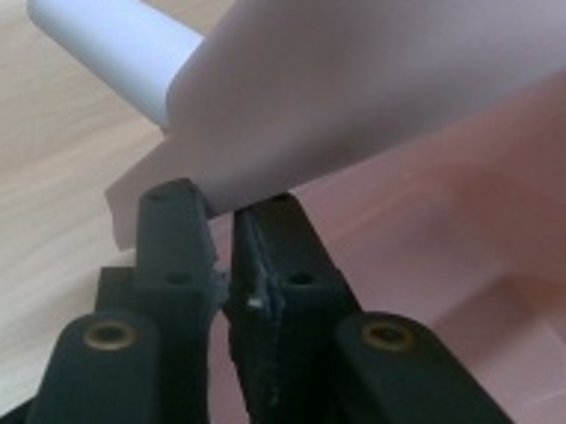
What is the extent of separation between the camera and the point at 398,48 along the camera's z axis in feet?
0.245

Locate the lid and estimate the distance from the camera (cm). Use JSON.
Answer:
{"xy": [472, 1], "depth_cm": 6.9}

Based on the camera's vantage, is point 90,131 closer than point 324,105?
No

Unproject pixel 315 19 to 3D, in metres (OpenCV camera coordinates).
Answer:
(0.004, -0.024, 0.081)

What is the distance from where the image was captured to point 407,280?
359mm

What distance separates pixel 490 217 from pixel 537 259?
31 mm

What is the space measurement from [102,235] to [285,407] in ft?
0.833

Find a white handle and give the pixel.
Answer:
(131, 7)

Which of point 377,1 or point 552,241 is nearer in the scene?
point 377,1

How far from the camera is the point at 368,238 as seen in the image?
0.361 m

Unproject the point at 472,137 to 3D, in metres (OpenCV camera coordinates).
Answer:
(0.094, -0.038, 0.355)

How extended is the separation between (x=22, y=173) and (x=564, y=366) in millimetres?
300

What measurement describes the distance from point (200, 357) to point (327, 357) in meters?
0.015

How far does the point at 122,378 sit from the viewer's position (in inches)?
2.51

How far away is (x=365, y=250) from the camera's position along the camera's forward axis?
1.173 ft

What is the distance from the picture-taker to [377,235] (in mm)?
364

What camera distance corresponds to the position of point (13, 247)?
11.93 inches

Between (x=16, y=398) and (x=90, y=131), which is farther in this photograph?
(x=90, y=131)

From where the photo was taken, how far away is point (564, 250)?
0.351m
